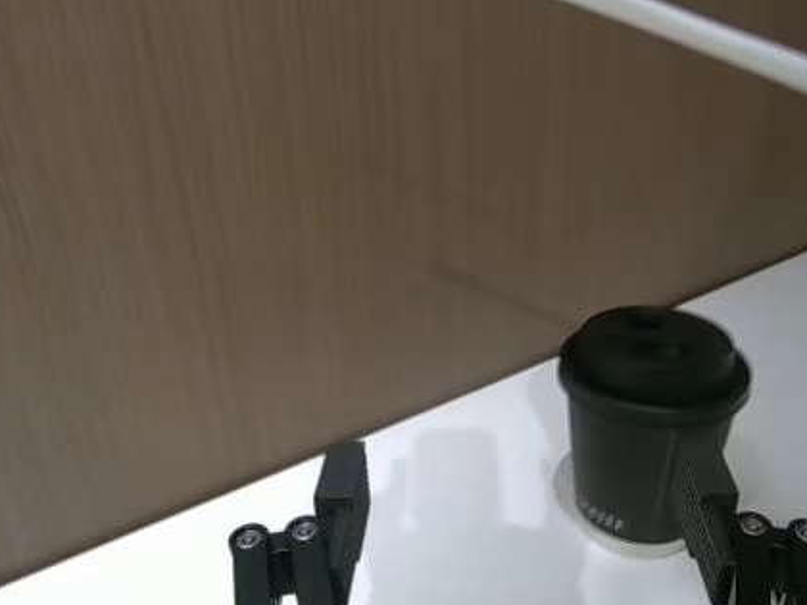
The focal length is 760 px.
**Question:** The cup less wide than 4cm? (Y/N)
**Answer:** N

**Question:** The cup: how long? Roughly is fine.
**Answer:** Approx. 11cm

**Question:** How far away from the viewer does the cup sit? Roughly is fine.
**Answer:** Approx. 32cm

